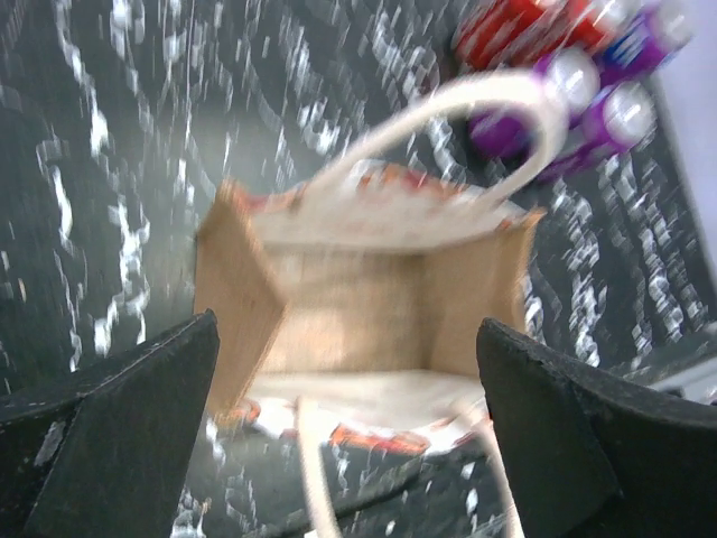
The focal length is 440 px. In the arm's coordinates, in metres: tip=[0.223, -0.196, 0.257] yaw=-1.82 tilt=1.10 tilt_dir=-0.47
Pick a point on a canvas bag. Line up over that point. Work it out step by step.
Canvas bag: at (370, 269)
Going straight down, the gripper lands at: (239, 342)
Error right in the picture ≈ 0.116 m
Error up in the picture ≈ 0.069 m
Picture right, in the arm's axes = (cos(yaw), sin(yaw)) = (cos(-1.82), sin(-1.82)) = (-0.247, -0.969)
Picture up, in the arm's axes = (-sin(yaw), cos(yaw)) = (0.969, -0.247)
Move = error right · picture right + error up · picture up = 0.116 · (-0.247, -0.969) + 0.069 · (0.969, -0.247) = (0.038, -0.129) m
Target = tip + move = (0.223, -0.196) + (0.038, -0.129) = (0.261, -0.325) m
Distance to move = √(0.038² + (-0.129)²) = 0.134 m
Lined up to begin with (within 0.02 m)? 0.134 ≥ 0.02, so no
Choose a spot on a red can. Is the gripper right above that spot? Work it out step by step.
Red can: at (499, 28)
Going straight down, the gripper lands at: (239, 342)
Error right in the picture ≈ 0.225 m
Error up in the picture ≈ 0.308 m
Picture right, in the arm's axes = (cos(yaw), sin(yaw)) = (cos(-1.82), sin(-1.82)) = (-0.247, -0.969)
Picture up, in the arm's axes = (-sin(yaw), cos(yaw)) = (0.969, -0.247)
Move = error right · picture right + error up · picture up = 0.225 · (-0.247, -0.969) + 0.308 · (0.969, -0.247) = (0.243, -0.294) m
Target = tip + move = (0.223, -0.196) + (0.243, -0.294) = (0.466, -0.490) m
Distance to move = √(0.243² + (-0.294)²) = 0.381 m
Lined up (within 0.02 m)? 0.381 ≥ 0.02, so no
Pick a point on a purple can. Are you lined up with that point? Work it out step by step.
Purple can: at (499, 131)
Going straight down, the gripper lands at: (239, 342)
Error right in the picture ≈ 0.242 m
Error up in the picture ≈ 0.214 m
Picture right, in the arm's axes = (cos(yaw), sin(yaw)) = (cos(-1.82), sin(-1.82)) = (-0.247, -0.969)
Picture up, in the arm's axes = (-sin(yaw), cos(yaw)) = (0.969, -0.247)
Move = error right · picture right + error up · picture up = 0.242 · (-0.247, -0.969) + 0.214 · (0.969, -0.247) = (0.148, -0.287) m
Target = tip + move = (0.223, -0.196) + (0.148, -0.287) = (0.371, -0.483) m
Distance to move = √(0.148² + (-0.287)²) = 0.323 m
Lined up (within 0.02 m)? 0.323 ≥ 0.02, so no
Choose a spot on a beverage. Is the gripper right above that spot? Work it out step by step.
Beverage: at (621, 117)
Going straight down, the gripper lands at: (239, 342)
Error right in the picture ≈ 0.318 m
Error up in the picture ≈ 0.207 m
Picture right, in the arm's axes = (cos(yaw), sin(yaw)) = (cos(-1.82), sin(-1.82)) = (-0.247, -0.969)
Picture up, in the arm's axes = (-sin(yaw), cos(yaw)) = (0.969, -0.247)
Move = error right · picture right + error up · picture up = 0.318 · (-0.247, -0.969) + 0.207 · (0.969, -0.247) = (0.122, -0.359) m
Target = tip + move = (0.223, -0.196) + (0.122, -0.359) = (0.345, -0.555) m
Distance to move = √(0.122² + (-0.359)²) = 0.379 m
Lined up (within 0.02 m)? 0.379 ≥ 0.02, so no
